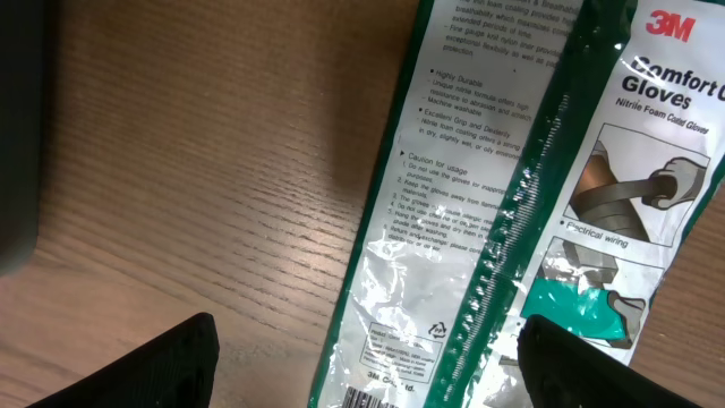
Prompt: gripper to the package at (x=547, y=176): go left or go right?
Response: Right.

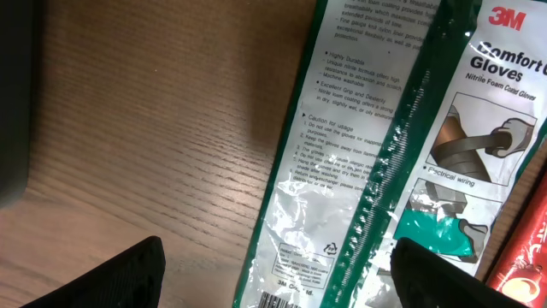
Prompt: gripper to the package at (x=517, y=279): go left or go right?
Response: Right.

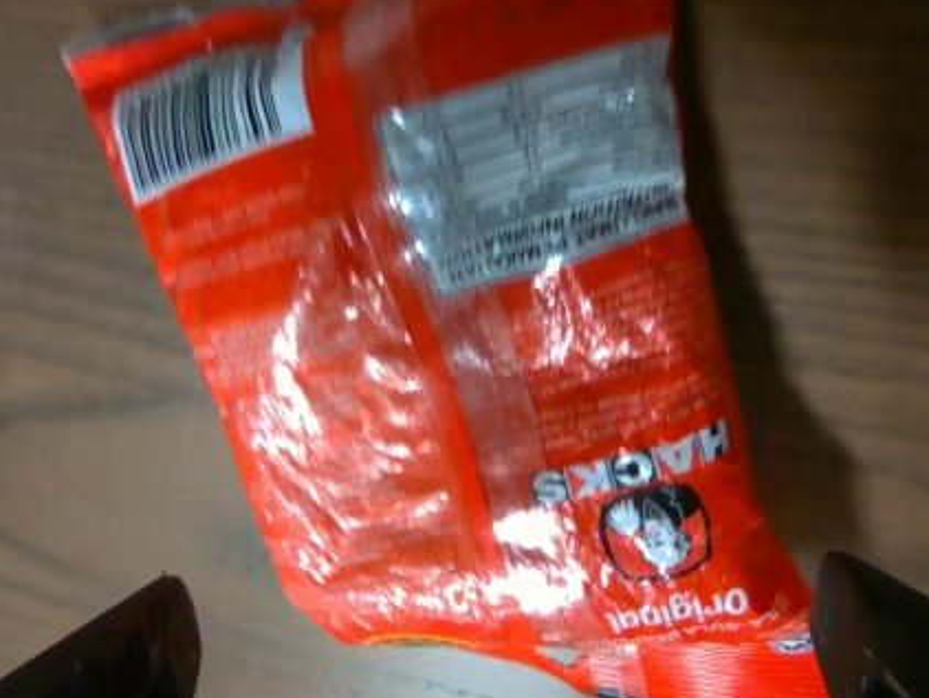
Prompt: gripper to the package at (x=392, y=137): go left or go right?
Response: Left.

